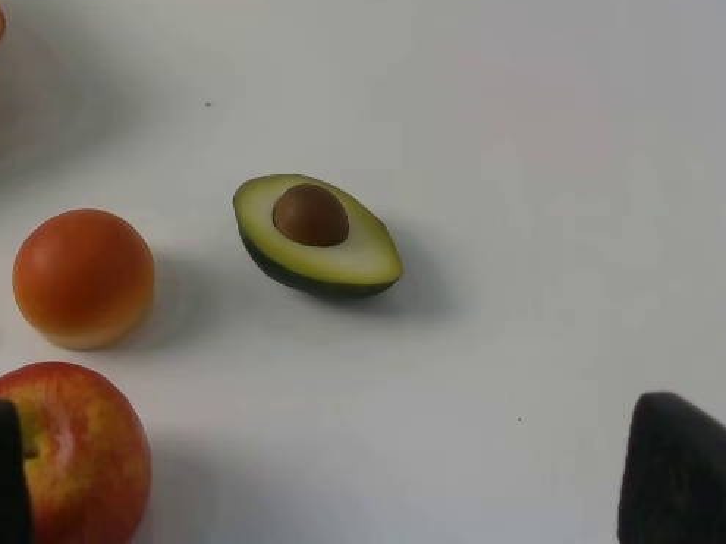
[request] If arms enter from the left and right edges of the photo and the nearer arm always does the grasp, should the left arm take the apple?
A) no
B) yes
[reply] B
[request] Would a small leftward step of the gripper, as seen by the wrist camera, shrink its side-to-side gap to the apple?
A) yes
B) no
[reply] A
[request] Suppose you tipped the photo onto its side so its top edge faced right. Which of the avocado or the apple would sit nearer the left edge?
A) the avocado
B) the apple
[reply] B
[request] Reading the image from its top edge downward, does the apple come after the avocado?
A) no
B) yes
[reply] B
